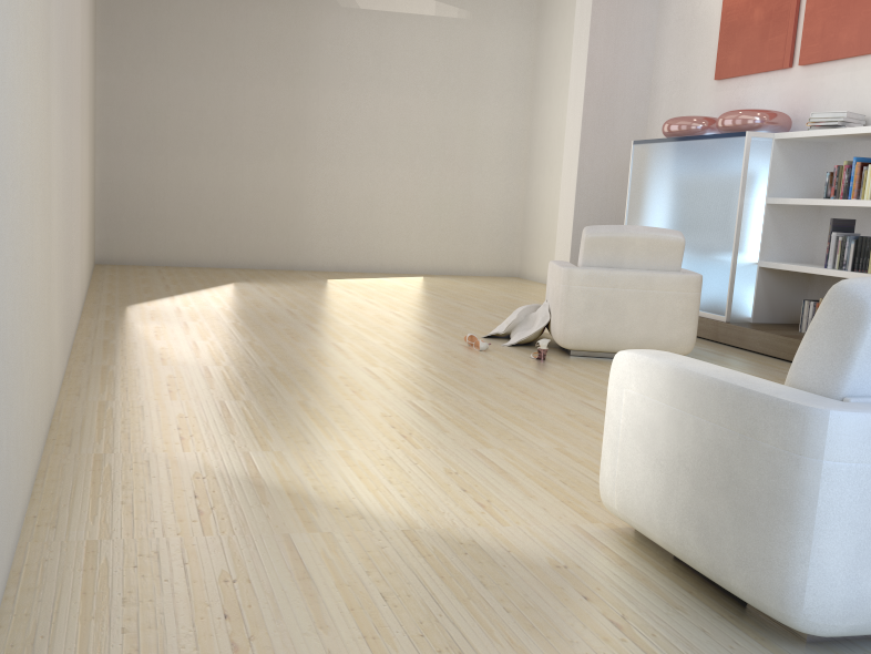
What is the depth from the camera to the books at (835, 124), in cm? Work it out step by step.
Edge pixels: (807, 125), (865, 124)
Physical size across the view ~ 40.5 cm
Size in pixels = sqrt((865 - 807)**2 + (125 - 124)**2) = 58 px
Focal length ~ 980 px
Depth = focal length * physical size / size in pixels = 980 * 40.5 / 58 = 684.3 cm
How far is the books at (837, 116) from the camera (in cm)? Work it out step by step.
Edge pixels: (810, 115), (866, 117)
Physical size across the view ~ 39.2 cm
Size in pixels = sqrt((866 - 810)**2 + (117 - 115)**2) = 56 px
Depth = focal length * physical size / size in pixels = 980 * 39.2 / 56 = 686.0 cm
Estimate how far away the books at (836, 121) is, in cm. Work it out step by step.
Edge pixels: (807, 122), (866, 122)
Physical size across the view ~ 40.9 cm
Size in pixels = 866 - 807 = 59 px
Depth = focal length * physical size / size in pixels = 980 * 40.9 / 59 = 679.4 cm
